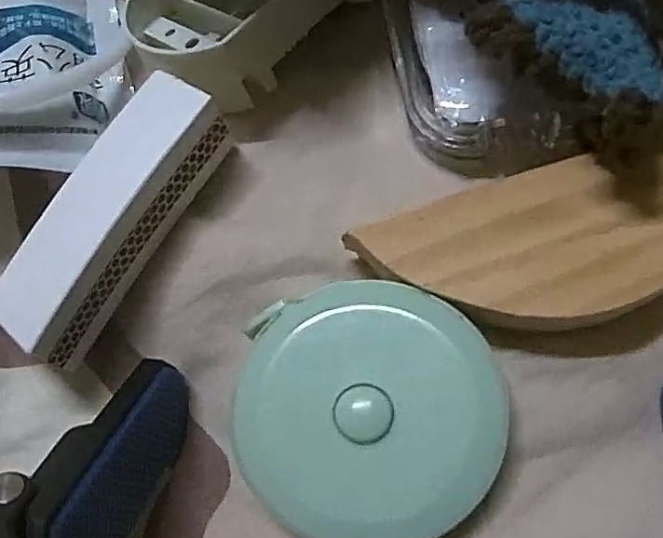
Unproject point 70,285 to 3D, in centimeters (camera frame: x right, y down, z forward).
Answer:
(-5.1, 0.4, 10.3)

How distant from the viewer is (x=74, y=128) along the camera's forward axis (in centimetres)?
12.7

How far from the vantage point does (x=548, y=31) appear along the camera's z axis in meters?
0.089

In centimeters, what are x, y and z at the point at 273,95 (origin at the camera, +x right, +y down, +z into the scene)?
(-1.5, -4.2, 13.5)

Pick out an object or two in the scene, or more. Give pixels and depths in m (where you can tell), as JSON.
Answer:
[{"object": "clear tray", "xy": [452, 116]}, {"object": "white box", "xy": [108, 219], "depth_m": 0.106}, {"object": "beige organiser tray", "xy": [248, 5], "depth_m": 0.125}, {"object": "round mint tape measure", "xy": [369, 419], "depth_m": 0.091}]

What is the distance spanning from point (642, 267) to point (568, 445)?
36 millimetres

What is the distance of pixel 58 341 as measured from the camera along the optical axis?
106 millimetres

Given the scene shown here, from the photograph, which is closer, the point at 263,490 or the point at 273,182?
the point at 263,490

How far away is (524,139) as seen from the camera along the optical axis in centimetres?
11.1

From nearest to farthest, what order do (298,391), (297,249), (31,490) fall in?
(31,490) < (298,391) < (297,249)

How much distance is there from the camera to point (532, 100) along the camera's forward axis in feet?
0.359

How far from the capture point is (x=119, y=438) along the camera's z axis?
0.087 meters

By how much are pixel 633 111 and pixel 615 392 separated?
0.052m

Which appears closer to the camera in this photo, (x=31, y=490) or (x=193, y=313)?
(x=31, y=490)

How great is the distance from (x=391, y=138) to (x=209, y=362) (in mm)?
63

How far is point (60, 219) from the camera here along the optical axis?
10.8 centimetres

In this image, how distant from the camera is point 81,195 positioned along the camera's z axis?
0.109 metres

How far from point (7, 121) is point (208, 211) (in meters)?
0.055
